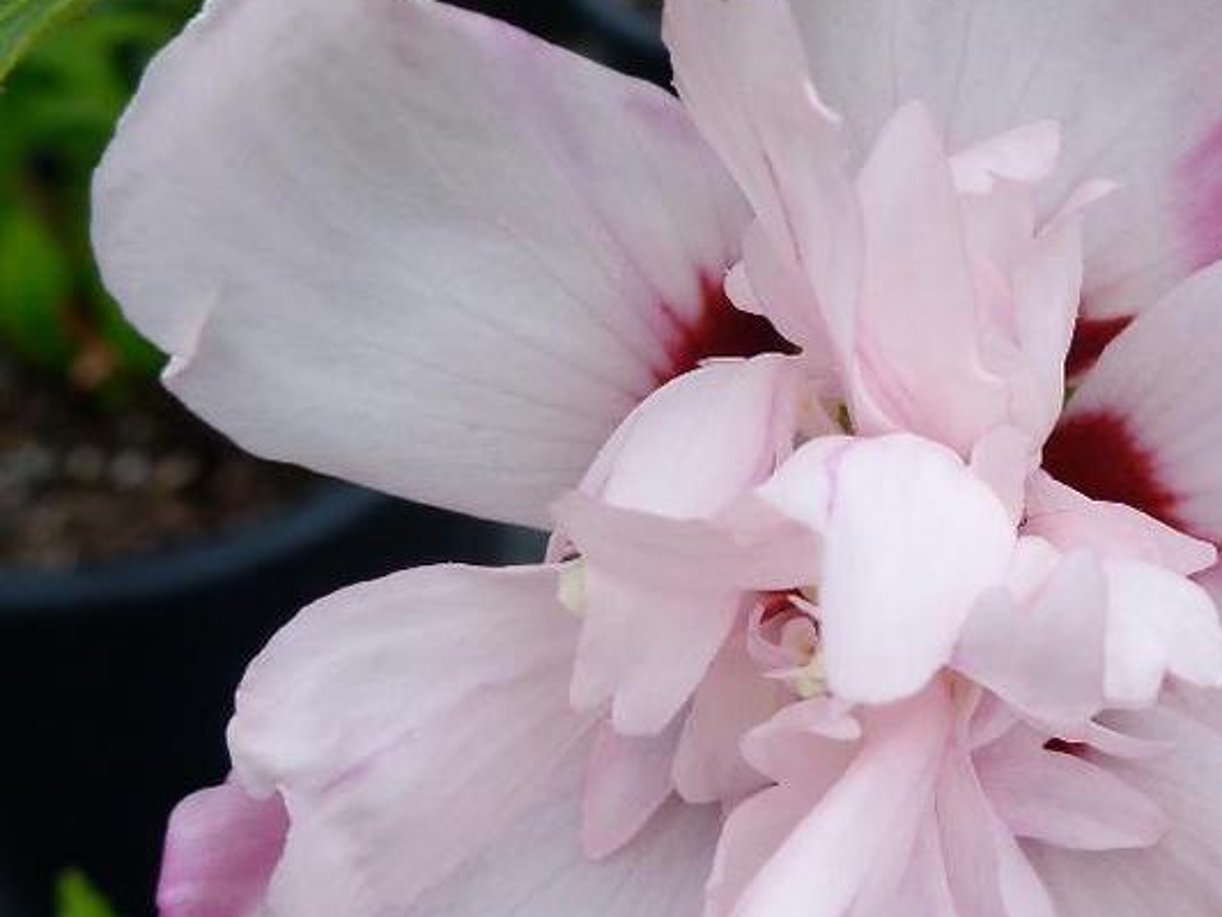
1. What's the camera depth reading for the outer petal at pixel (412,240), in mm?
214 mm
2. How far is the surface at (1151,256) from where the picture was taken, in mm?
221 mm
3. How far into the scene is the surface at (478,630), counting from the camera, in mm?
217 mm
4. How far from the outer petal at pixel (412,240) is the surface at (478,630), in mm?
23 mm
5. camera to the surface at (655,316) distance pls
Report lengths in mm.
222 mm
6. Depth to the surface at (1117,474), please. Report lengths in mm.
224 mm
